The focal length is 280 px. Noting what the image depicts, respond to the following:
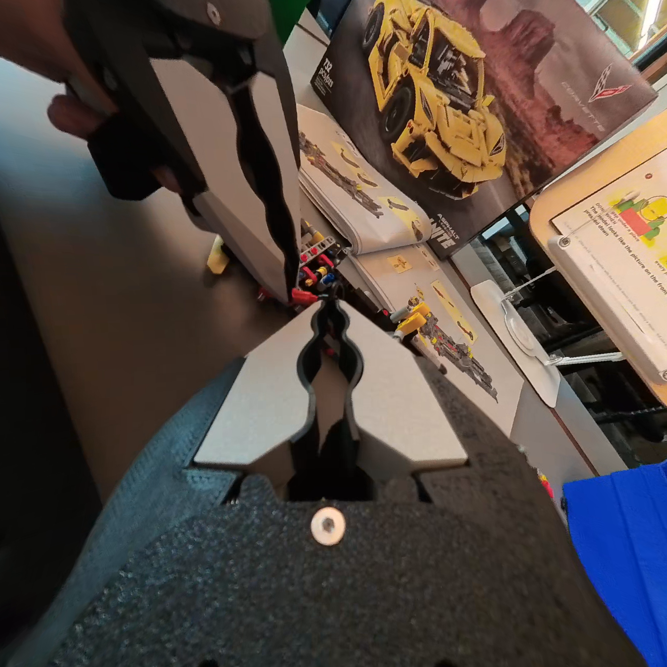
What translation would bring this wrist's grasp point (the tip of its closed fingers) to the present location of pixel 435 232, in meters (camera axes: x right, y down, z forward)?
(0.162, -0.146, 0.293)

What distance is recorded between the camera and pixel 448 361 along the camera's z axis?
31.5 cm

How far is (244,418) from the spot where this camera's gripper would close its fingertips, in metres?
0.090

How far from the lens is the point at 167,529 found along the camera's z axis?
5.3 centimetres

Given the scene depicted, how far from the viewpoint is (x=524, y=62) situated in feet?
1.076

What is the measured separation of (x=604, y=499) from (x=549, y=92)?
45.5 cm

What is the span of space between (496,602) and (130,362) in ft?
0.521

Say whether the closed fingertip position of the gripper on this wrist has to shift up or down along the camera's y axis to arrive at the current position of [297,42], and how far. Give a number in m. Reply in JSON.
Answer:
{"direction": "up", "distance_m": 0.567}

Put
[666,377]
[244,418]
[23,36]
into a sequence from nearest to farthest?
[244,418] < [23,36] < [666,377]

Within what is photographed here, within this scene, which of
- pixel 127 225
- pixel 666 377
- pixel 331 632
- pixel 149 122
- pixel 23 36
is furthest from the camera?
pixel 666 377

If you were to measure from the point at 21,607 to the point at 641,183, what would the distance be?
0.586 m

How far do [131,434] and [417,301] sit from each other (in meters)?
0.293

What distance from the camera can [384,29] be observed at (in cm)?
39.4

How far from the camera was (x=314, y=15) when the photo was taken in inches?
36.03

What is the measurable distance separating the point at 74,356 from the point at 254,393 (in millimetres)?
104

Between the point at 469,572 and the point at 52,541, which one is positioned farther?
the point at 52,541

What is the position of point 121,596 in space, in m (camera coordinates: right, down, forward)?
(-0.032, 0.039, 0.042)

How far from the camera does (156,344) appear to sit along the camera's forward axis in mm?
148

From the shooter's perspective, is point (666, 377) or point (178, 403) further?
point (666, 377)

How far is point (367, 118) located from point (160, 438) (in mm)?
536

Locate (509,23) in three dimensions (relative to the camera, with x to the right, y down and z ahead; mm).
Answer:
(204, -360, 324)

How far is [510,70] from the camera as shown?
0.337 m

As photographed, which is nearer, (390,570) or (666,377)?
(390,570)

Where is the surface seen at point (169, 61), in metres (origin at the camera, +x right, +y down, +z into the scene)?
(-0.057, -0.094, 0.097)

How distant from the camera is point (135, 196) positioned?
0.451ft

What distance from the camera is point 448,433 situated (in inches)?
2.77

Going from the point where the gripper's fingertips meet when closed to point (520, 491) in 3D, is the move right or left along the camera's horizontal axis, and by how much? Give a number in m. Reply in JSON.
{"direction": "right", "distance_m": 0.040}
